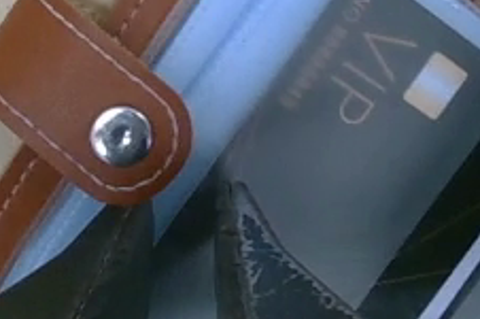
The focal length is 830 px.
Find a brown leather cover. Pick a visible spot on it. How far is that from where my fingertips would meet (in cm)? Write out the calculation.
Where the fingertips would meet: pixel (181, 202), depth ≈ 14.8 cm
Brown leather cover: pixel (49, 71), depth ≈ 12.9 cm
Ahead = object depth − fingertip depth = 12.9 − 14.8 = -1.9 cm
Right of the fingertips ≈ -1.9 cm
Down from the fingertips ≈ -2.3 cm
Total distance = √(ahead² + right² + down²) = √((-1.9)² + (-1.9)² + (-2.3)²) = 3.5 cm
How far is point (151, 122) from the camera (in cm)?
12.8
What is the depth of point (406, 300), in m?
0.164
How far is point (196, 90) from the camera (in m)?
0.146
